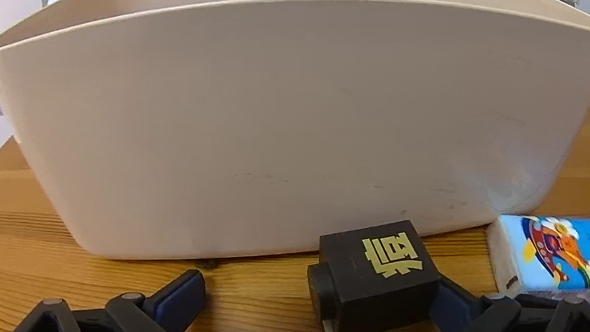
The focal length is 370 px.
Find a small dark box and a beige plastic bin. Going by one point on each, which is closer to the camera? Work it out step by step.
Small dark box: at (374, 278), depth ≈ 12.4 cm
Beige plastic bin: at (246, 106), depth ≈ 10.3 cm
Depths: 10.3 < 12.4
Closer: beige plastic bin
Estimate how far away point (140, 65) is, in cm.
9.0
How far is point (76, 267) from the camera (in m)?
0.16
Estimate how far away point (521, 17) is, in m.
0.09
